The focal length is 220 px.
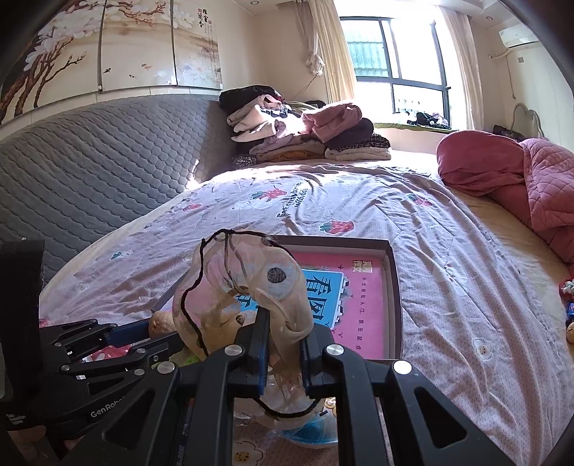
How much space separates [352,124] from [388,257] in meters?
1.006

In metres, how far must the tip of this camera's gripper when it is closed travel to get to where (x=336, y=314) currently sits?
0.143

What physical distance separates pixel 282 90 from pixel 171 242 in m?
2.660

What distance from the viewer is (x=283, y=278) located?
0.099 m

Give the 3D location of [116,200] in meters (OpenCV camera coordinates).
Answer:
(-0.651, -0.196, 0.650)

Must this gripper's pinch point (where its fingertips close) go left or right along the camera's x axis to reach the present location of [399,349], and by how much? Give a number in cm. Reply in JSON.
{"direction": "right", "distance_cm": 10.2}

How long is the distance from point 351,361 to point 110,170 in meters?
0.952

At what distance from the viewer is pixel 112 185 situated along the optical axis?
2.063 feet

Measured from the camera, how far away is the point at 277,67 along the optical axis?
2.059 m

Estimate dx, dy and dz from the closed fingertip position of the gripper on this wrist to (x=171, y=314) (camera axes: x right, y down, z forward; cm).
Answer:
(-10.2, 2.0, 4.3)

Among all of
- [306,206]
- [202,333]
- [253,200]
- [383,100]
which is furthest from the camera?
[383,100]

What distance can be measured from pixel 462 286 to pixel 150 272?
0.540 meters

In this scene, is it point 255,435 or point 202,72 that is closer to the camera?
point 255,435

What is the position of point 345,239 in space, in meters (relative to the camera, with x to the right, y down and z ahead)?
(0.100, -0.019, 0.357)

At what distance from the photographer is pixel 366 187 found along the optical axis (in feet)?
2.034

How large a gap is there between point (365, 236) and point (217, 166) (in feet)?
3.602

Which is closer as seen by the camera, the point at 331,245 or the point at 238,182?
the point at 331,245

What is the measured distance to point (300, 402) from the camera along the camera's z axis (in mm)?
84

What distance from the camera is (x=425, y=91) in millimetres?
2114

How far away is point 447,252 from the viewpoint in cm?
31.3

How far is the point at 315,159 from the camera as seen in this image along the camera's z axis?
119.9 cm

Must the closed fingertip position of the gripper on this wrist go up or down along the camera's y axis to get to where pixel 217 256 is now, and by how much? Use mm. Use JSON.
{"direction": "up", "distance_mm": 33}

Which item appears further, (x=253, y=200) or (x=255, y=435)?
(x=253, y=200)

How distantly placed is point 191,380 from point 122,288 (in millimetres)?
405

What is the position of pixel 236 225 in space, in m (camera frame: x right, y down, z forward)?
(-0.116, -0.061, 0.515)

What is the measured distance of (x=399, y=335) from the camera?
0.182 meters

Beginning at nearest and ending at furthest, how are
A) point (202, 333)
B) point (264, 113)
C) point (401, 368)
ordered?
point (401, 368) < point (202, 333) < point (264, 113)
